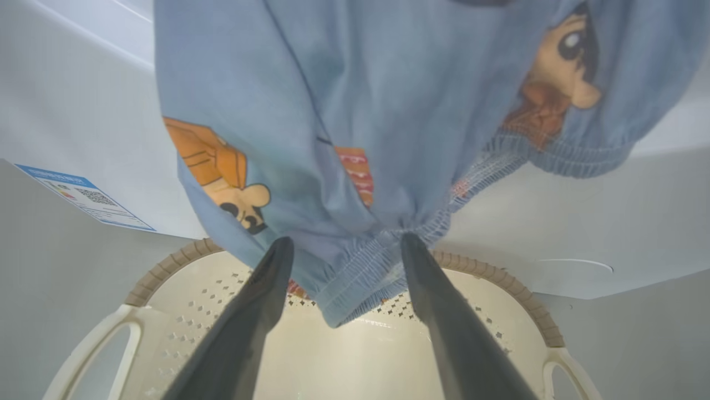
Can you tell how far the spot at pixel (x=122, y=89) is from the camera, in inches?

about 4.8 inches

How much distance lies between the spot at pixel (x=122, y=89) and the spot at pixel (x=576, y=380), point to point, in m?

about 0.289 metres

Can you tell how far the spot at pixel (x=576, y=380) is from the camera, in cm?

about 15.0 centimetres

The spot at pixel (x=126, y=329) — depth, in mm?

about 166 millimetres

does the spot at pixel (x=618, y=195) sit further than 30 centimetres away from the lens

no

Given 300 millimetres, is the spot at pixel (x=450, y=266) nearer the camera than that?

yes

